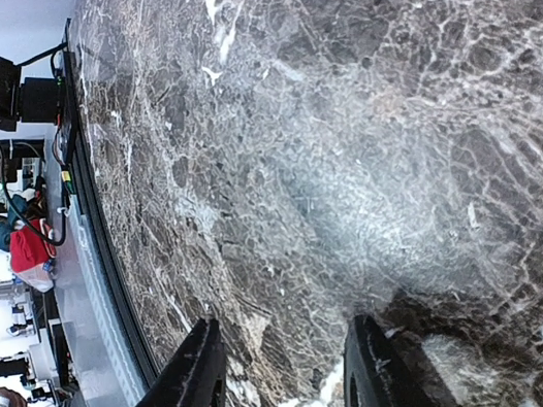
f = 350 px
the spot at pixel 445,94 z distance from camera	7.4 centimeters
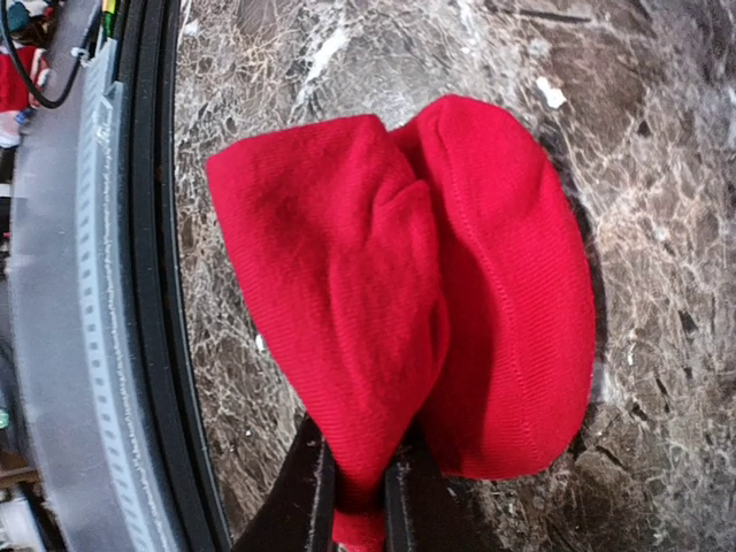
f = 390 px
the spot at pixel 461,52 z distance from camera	8.2 centimeters
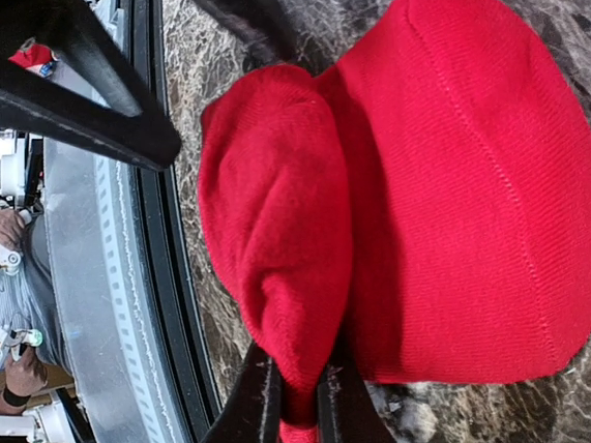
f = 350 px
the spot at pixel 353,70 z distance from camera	7.7 centimeters
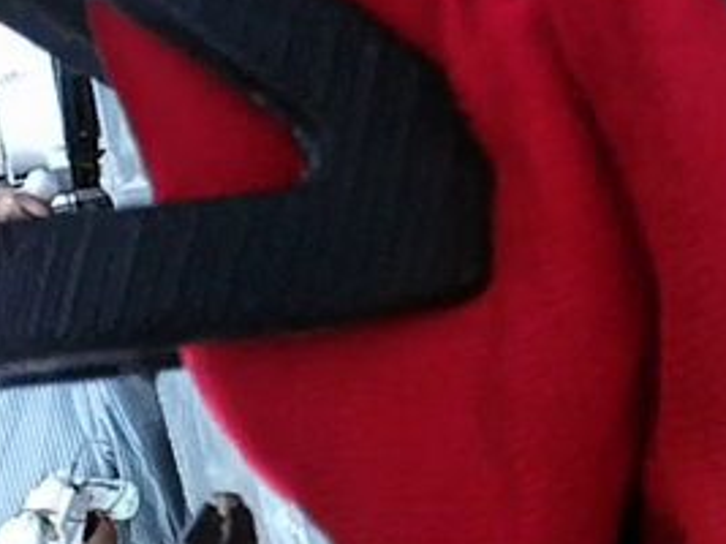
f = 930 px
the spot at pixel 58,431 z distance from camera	90.3 centimeters
